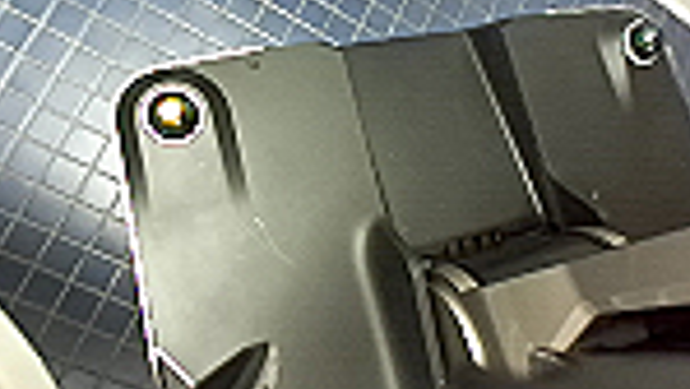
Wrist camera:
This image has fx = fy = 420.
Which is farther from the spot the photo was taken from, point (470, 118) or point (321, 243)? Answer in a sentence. The farther one is point (470, 118).
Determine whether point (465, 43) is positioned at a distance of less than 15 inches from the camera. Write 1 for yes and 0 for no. 0
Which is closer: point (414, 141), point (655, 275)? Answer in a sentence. Point (655, 275) is nearer.
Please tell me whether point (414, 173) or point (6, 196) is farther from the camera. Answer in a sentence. Point (6, 196) is further away.
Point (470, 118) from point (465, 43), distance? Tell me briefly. Just about 4.2 inches.
